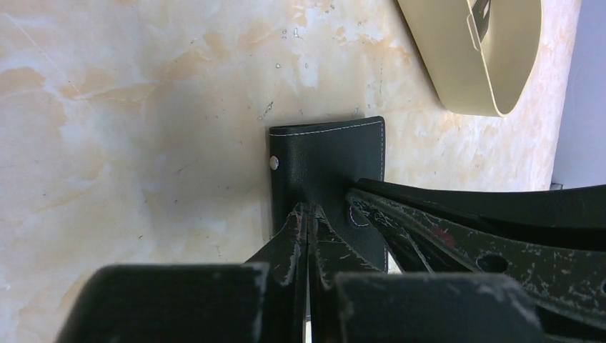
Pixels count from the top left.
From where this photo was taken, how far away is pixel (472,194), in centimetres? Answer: 13.0
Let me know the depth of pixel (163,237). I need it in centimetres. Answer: 12.3
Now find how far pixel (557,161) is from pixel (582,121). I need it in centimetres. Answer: 8.8
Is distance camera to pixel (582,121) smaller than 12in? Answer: no
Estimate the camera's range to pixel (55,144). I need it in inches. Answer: 3.8
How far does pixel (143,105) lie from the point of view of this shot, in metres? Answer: 0.110
